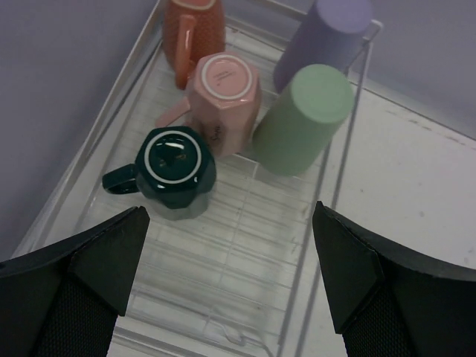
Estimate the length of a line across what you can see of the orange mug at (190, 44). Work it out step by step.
Real size ≈ 7.6 cm
Edge pixels: (162, 44), (224, 44)
Size in the image = 224 - 162 = 62 px
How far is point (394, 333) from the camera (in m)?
0.07
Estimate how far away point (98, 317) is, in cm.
10.3
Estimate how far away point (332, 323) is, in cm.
37.5
